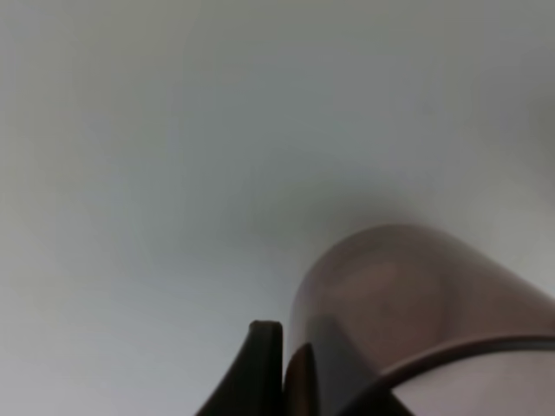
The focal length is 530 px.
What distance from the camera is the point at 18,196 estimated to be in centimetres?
17.1

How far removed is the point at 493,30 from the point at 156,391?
158mm

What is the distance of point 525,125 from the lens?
164 mm

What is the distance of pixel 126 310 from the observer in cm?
17.6

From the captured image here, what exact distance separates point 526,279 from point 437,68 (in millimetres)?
73

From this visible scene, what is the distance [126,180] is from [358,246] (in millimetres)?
78

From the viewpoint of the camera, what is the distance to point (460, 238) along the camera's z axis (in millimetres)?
171

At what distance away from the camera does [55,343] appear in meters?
0.178

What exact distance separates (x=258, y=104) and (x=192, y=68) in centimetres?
2.3

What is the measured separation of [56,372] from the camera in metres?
0.179

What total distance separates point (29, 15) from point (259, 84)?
0.073 metres

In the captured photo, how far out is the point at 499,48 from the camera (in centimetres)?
16.1

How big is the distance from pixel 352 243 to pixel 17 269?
110mm

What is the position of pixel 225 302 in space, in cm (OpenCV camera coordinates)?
(-1.7, 3.3, 17.5)

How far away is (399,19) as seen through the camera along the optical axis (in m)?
0.160

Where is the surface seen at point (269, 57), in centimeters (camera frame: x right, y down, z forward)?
(-0.2, -4.5, 16.3)

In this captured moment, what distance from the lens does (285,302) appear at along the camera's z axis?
17.4 centimetres

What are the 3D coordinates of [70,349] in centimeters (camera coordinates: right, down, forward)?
(-6.9, 4.9, 17.8)
